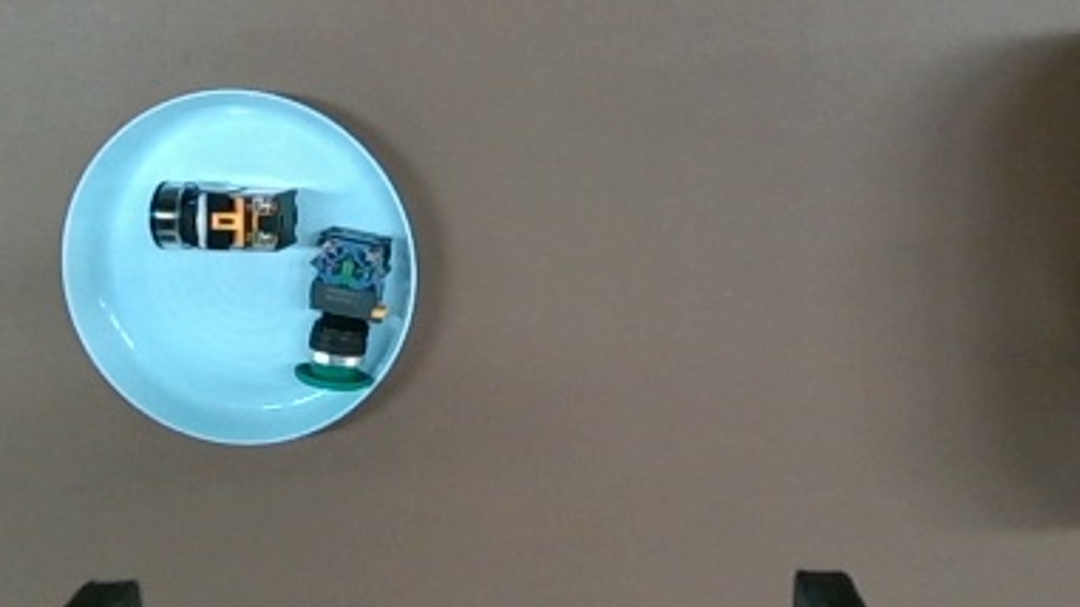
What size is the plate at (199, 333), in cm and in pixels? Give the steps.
Real size ≈ 18.5 cm
Edges: (63, 268), (415, 268)
Apparent size = 415 - 63 = 352 px
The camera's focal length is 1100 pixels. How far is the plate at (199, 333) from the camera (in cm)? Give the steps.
Distance = focal length · real size / apparent size = 1100 · 18.5 / 352 = 57.8 cm
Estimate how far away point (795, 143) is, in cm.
55.3
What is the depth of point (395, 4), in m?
0.559
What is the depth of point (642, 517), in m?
0.581
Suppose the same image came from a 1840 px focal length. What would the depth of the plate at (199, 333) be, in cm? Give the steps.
Distance = focal length · real size / apparent size = 1840 · 18.5 / 352 = 96.7 cm
